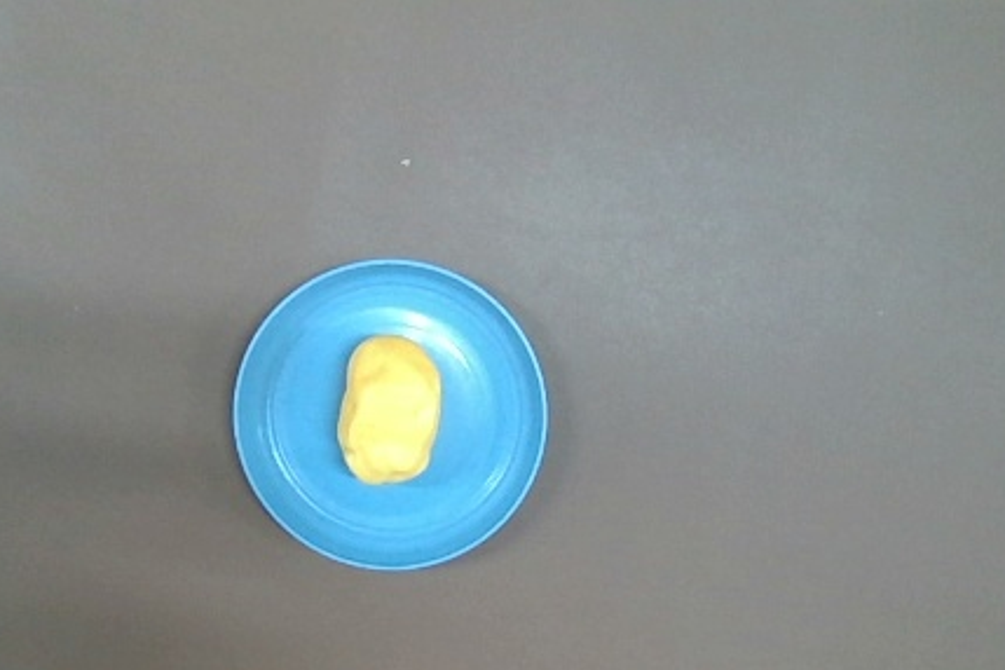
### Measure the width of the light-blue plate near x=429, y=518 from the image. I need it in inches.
7.8 in

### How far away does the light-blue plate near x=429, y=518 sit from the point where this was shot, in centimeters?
59.3 cm

